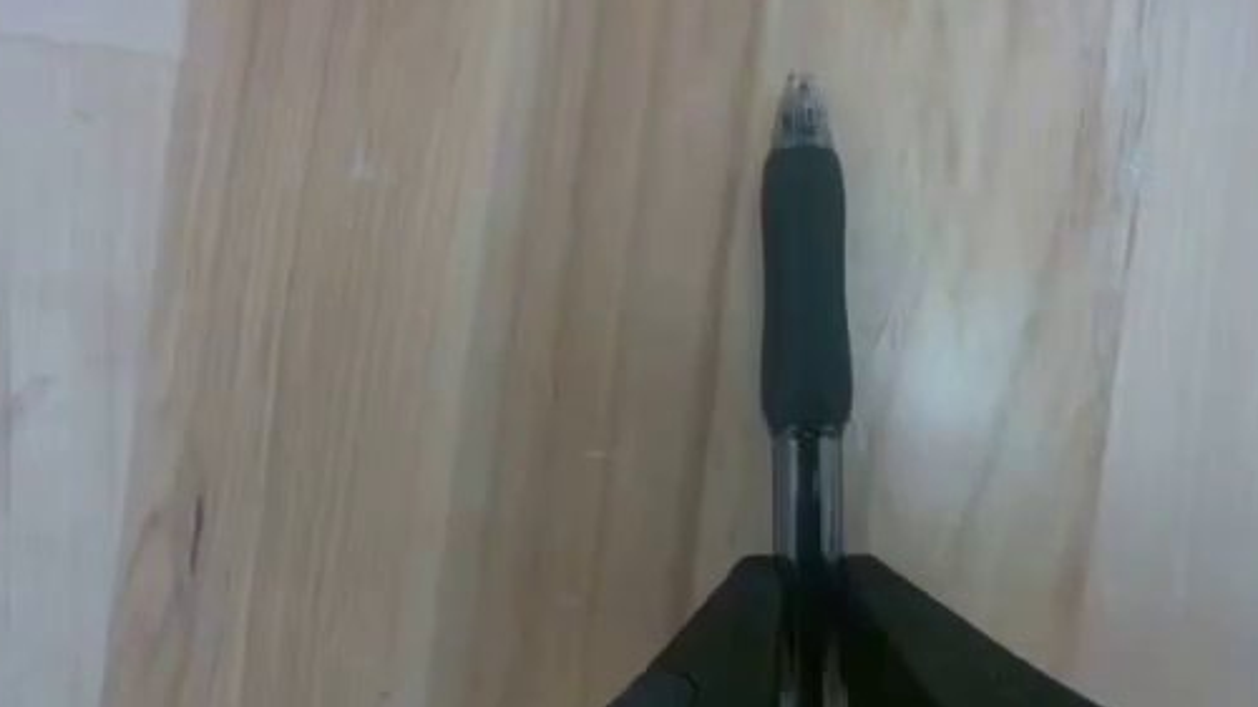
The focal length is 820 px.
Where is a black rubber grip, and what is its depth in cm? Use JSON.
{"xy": [803, 330], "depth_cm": 9.6}
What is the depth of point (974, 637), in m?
0.08
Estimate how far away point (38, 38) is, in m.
0.10
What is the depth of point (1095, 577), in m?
0.10
